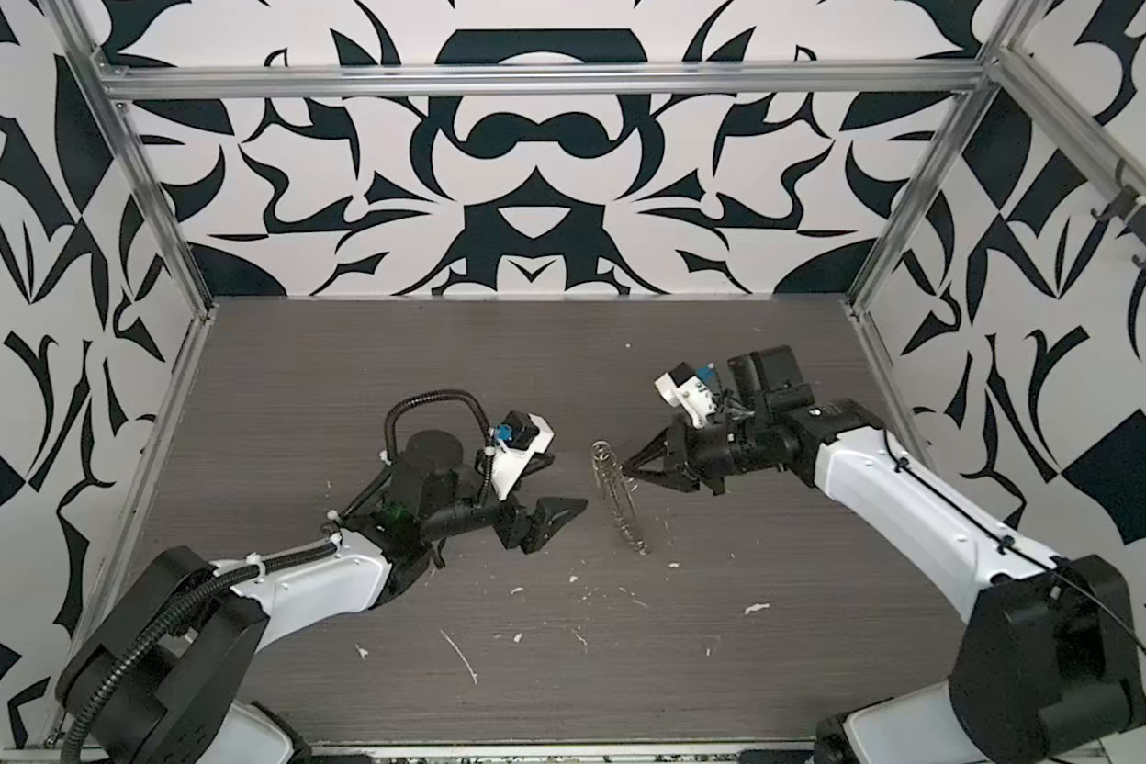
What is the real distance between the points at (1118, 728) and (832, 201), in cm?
86.7
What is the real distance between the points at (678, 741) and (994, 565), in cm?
44.9
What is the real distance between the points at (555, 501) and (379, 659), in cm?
31.5
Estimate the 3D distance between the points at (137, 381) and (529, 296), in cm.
64.8
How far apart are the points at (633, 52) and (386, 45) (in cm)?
33.0
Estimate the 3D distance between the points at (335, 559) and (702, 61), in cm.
79.9
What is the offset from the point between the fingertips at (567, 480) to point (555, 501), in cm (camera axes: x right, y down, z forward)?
-1.9, 1.2, -6.7
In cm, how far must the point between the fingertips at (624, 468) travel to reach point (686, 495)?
7.7
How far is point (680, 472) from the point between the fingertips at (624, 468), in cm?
10.3
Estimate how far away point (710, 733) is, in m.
0.797
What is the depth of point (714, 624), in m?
0.876
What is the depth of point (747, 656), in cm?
85.3
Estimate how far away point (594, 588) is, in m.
0.907
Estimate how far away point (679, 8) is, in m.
0.890
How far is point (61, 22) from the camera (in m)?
0.860
